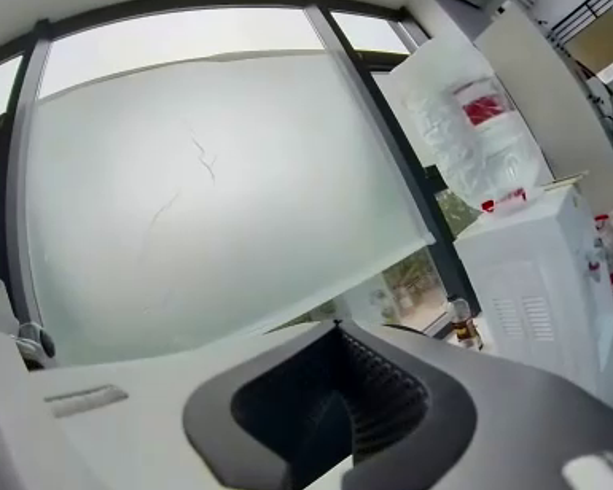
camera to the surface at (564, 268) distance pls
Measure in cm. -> Approx. 29.9 cm
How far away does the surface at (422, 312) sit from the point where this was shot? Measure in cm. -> Approx. 120.6 cm
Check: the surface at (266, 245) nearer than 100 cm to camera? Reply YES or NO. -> YES
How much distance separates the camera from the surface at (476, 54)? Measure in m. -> Approx. 0.358 m
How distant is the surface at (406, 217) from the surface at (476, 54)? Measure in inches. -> Approx. 29.6 in
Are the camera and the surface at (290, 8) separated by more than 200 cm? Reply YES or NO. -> NO
